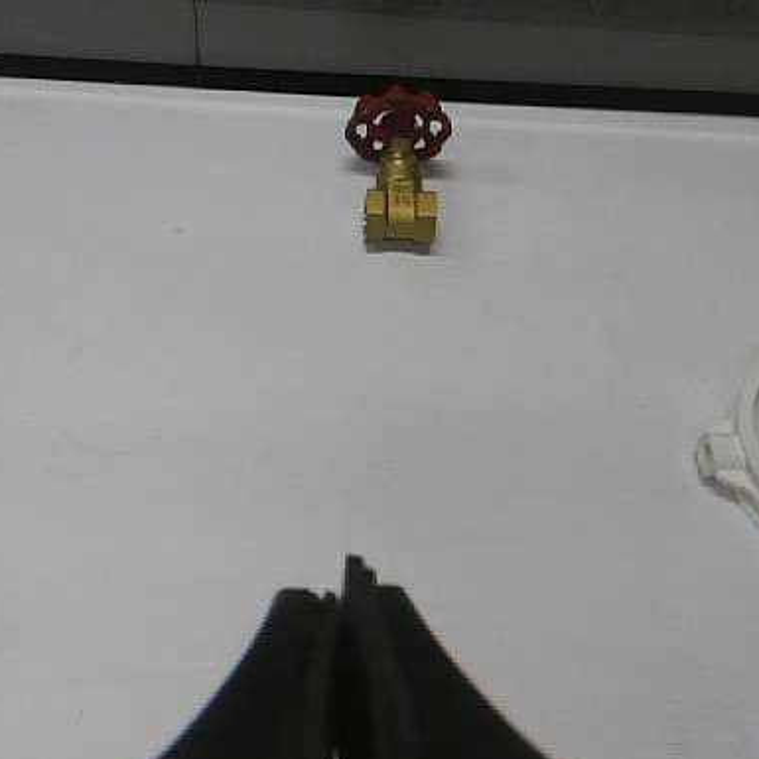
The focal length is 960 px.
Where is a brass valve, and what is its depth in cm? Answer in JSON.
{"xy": [399, 129], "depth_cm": 48.1}
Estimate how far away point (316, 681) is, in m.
0.098
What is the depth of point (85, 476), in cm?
38.0
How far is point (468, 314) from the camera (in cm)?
44.5
